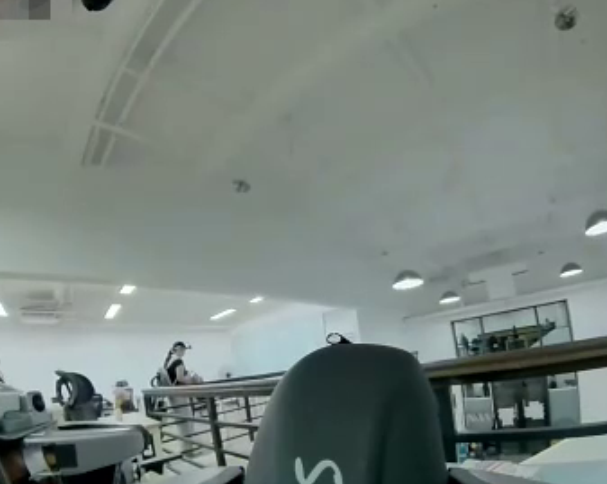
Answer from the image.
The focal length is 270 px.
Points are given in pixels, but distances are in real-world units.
1. How much distance lies between the point at (312,270) and the point at (445,222), point to point? Answer in a sentence.
distance from the point at (312,270) to the point at (445,222) is roughly 9 feet
2. Taking the point at (440,87) as the reference, how far behind it is the point at (312,270) in depth? Answer in a sentence.
How much farther the point at (312,270) is than the point at (440,87) from the camera: 8 feet.
3. Can you tell how far the point at (445,222) is from the camera? Answer in a sentence.
In camera coordinates, the point at (445,222) has a depth of 16 feet.
4. If I'm looking through this camera, how far away is the point at (135,144)? Answer in a sentence.
From the lens, the point at (135,144) is about 10 feet away.
5. Depth to the point at (526,400), please. Answer in a sentence.
The depth of the point at (526,400) is 17 feet.
